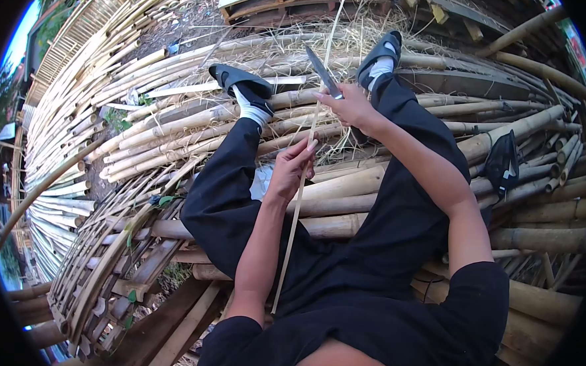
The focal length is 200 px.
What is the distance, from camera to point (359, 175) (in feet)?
1.706

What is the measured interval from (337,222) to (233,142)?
349mm

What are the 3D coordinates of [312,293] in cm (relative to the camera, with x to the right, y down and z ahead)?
(4.4, 25.2, 41.1)

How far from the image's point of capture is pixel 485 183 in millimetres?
411

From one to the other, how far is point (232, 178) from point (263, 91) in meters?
0.372

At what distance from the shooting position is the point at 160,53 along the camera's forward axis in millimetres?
1051

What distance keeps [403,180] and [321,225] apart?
0.215 meters

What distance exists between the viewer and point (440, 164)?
0.907ft

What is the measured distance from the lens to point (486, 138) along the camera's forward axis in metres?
0.449

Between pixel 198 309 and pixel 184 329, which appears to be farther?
pixel 198 309

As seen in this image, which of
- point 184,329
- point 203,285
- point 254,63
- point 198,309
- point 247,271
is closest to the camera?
point 247,271

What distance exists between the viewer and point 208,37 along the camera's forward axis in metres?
1.131

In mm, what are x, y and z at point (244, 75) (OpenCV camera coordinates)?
(-171, -372, 624)

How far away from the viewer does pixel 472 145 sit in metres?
0.455

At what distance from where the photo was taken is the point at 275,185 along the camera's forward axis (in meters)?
0.386

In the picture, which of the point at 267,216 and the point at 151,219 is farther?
the point at 151,219

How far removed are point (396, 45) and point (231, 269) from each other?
34.31 inches

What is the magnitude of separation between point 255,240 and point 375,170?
35.4 cm

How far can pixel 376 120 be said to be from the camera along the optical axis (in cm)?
31.5

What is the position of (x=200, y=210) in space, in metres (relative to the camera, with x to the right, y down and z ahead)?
(-0.195, 0.059, 0.398)

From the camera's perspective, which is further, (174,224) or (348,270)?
(174,224)

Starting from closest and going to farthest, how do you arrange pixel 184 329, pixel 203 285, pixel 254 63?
1. pixel 184 329
2. pixel 203 285
3. pixel 254 63

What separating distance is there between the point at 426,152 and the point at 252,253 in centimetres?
37.4
